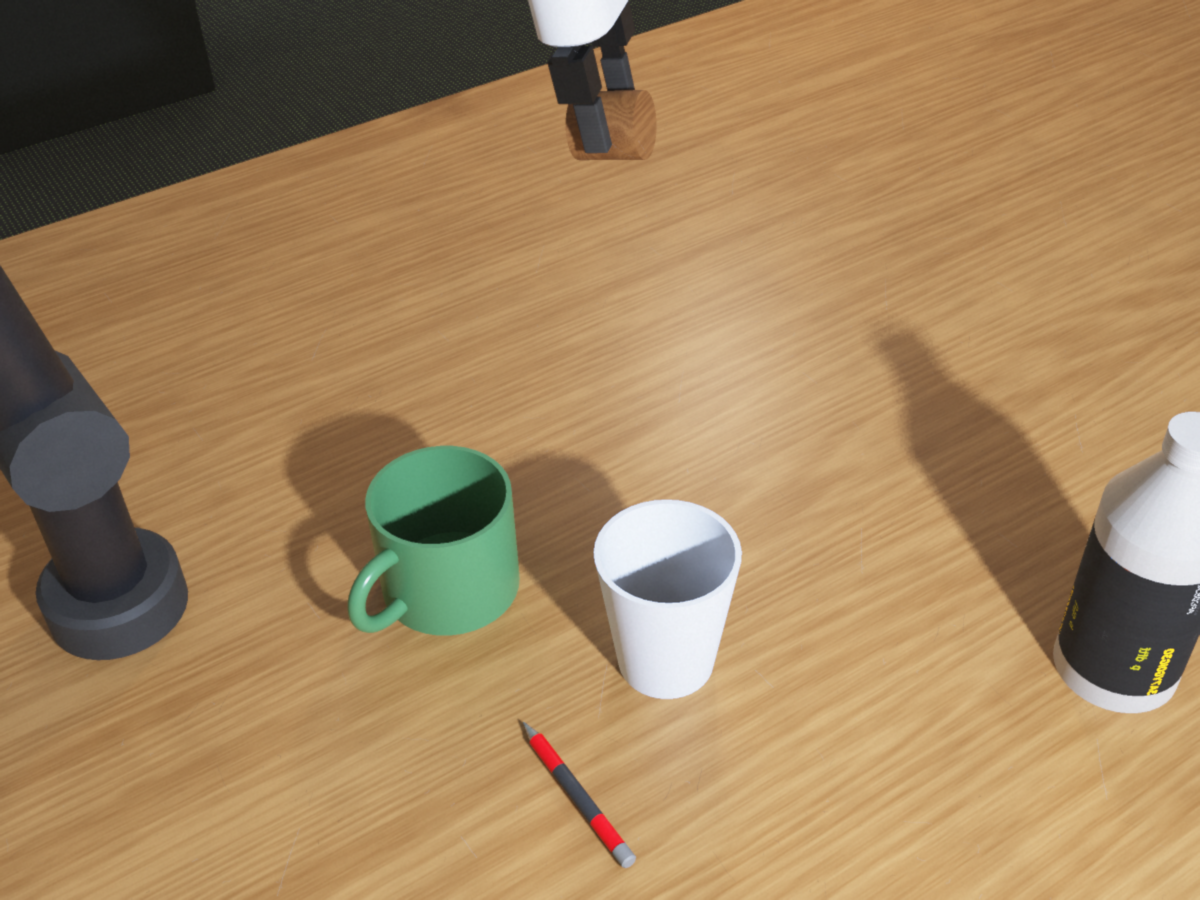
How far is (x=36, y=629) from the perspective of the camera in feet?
2.667

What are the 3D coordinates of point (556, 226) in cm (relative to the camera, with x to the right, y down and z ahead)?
(-3.6, -18.3, 111.7)

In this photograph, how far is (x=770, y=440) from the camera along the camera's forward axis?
92.1cm

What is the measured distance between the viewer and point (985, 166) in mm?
1170

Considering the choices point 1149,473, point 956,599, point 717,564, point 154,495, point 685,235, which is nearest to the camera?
point 1149,473

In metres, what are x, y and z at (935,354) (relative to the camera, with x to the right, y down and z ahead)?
(0.242, -0.069, 0.984)

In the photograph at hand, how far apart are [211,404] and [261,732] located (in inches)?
11.54

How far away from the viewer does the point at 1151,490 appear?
2.201 ft

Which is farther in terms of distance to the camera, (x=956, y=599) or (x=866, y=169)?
(x=866, y=169)

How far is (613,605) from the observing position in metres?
0.718

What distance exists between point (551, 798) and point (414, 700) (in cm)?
10.2

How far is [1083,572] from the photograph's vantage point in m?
0.726

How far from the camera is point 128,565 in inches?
30.64

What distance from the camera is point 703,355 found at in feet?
3.246

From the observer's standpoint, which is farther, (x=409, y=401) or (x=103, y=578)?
(x=409, y=401)

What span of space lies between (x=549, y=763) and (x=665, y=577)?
12.6cm

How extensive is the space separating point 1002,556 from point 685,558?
211 millimetres
